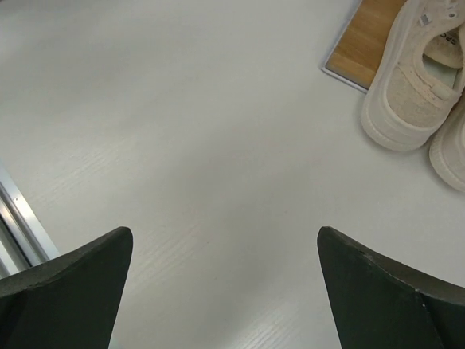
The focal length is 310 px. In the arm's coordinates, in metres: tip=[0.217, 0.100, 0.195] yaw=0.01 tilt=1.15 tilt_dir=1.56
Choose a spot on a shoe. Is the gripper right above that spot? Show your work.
Shoe: at (436, 37)
Where the gripper would land: (217, 260)
Gap right in the image ≈ 0.207 m
Gap up in the image ≈ 0.207 m
Image right, in the arm's axes = (cos(yaw), sin(yaw)) = (cos(0.01), sin(0.01)) = (1.000, 0.010)
Image up, in the arm's axes = (-sin(yaw), cos(yaw)) = (-0.010, 1.000)
Move = gap right × image right + gap up × image up = 0.207 × (1.000, 0.010) + 0.207 × (-0.010, 1.000) = (0.205, 0.209) m
New position = tip + move = (0.217, 0.100) + (0.205, 0.209) = (0.422, 0.309) m
Length of the move = √(0.205² + 0.209²) = 0.293 m
Lined up (within 0.02 m)? 0.293 ≥ 0.02, so no
